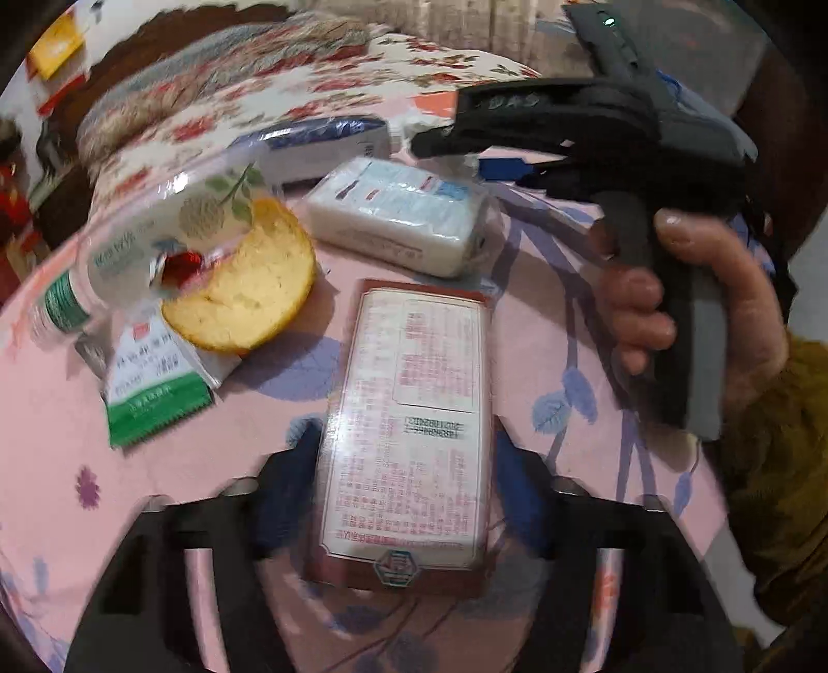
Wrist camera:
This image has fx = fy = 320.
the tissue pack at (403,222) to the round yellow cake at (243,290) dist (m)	0.09
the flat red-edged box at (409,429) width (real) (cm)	6
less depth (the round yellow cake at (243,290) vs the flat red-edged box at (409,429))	flat red-edged box
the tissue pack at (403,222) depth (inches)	6
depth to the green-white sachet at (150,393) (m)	0.12
